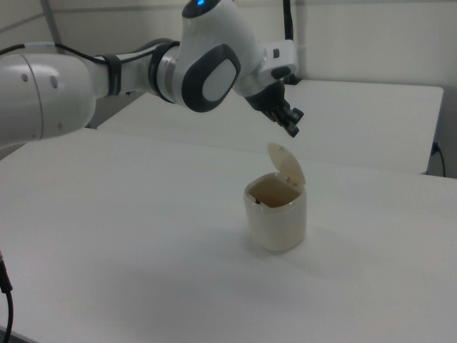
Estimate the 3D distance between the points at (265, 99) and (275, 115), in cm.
5.9
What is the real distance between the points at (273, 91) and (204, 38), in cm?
18.2
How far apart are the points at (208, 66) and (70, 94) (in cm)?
21.5
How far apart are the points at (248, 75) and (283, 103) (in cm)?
11.1
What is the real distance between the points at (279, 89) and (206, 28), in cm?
20.1
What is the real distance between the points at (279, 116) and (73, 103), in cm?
42.6
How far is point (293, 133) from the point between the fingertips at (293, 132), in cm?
1.8
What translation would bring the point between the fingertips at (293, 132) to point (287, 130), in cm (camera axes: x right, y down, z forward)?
-1.7, -0.2, -2.3
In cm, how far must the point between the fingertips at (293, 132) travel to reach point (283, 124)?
5.5
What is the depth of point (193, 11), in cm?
65.8
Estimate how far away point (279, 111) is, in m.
0.823
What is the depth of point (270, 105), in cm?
80.1
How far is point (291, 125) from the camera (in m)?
0.844
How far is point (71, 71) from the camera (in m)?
0.542
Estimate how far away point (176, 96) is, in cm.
68.6
